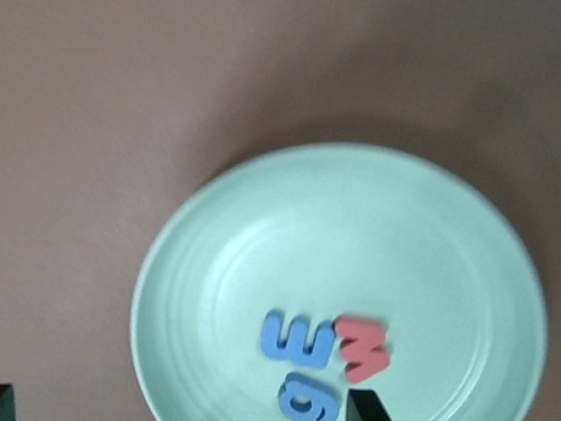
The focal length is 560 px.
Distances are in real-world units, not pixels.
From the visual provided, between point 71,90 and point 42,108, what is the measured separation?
1.9cm

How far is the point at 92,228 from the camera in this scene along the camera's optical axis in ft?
0.96

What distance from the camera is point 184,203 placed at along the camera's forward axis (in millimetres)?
290

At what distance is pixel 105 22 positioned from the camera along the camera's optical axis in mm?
268

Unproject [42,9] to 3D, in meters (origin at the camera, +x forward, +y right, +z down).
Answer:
(0.267, -0.118, -0.100)

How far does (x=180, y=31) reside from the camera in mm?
269

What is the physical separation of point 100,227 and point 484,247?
19.3cm

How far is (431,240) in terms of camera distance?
28.2cm

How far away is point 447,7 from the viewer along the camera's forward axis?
26.5 cm

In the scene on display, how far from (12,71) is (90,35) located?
46 mm

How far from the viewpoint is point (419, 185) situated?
0.876 feet

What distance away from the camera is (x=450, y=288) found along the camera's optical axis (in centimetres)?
28.9

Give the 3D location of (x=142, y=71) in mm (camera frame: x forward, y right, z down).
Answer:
(274, -69, -69)

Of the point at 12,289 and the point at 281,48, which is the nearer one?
the point at 281,48

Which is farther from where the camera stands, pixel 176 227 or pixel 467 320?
pixel 467 320

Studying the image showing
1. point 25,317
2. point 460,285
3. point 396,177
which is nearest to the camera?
point 396,177

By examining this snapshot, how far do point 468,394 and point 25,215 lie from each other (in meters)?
0.25

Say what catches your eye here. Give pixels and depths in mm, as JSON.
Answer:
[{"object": "green plate", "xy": [184, 286], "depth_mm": 289}]
